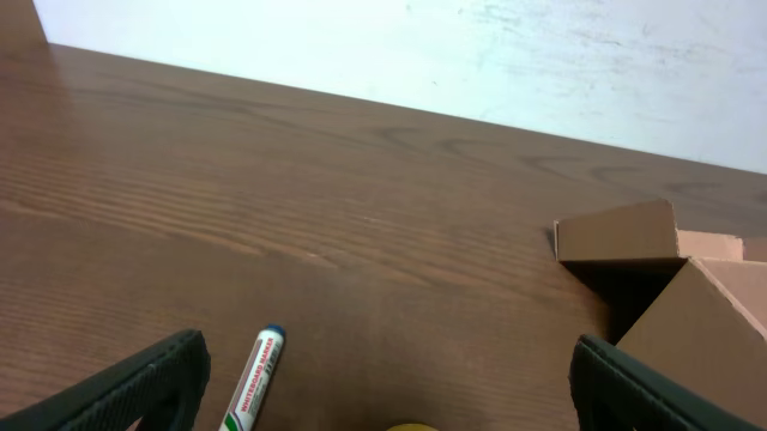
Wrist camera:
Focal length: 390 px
**displacement to the blue-capped marker at 255,382, fingertip origin, gripper axes**
7.3 centimeters left, 10.7 centimeters down and 8.2 centimeters forward in the gripper frame.

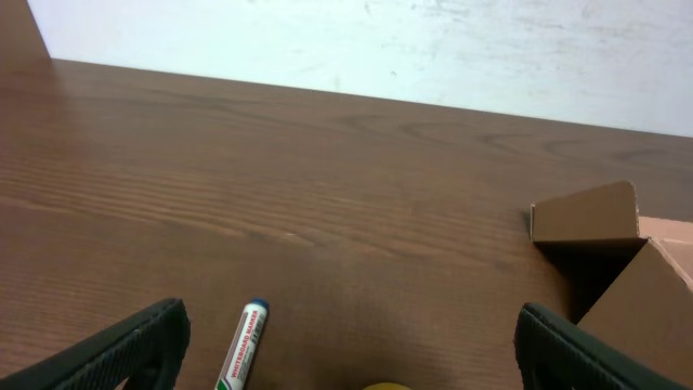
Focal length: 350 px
**displacement to the blue-capped whiteboard marker at 244,341, fingertip origin, gripper axes**
6.7 centimeters left, 10.9 centimeters down and 8.8 centimeters forward in the gripper frame.

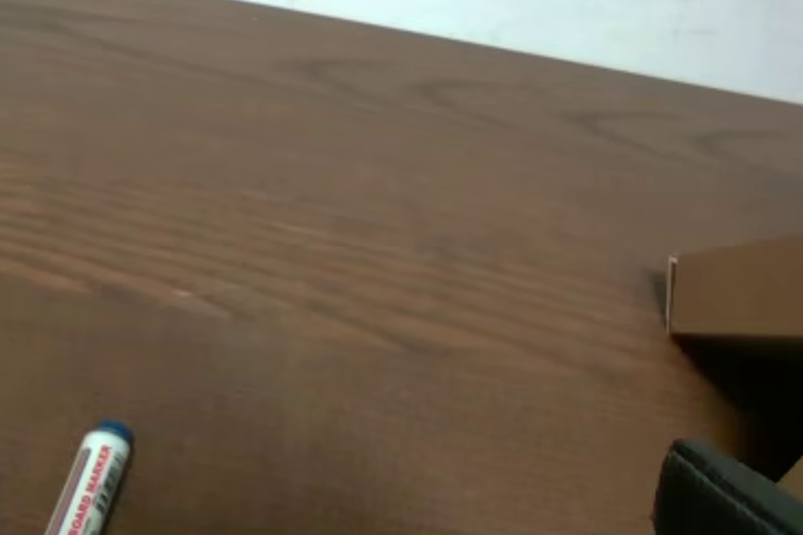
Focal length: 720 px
**displacement to the whiteboard marker at 78,527, fingertip origin, gripper axes**
7.3 centimeters left, 10.7 centimeters down and 8.3 centimeters forward in the gripper frame.

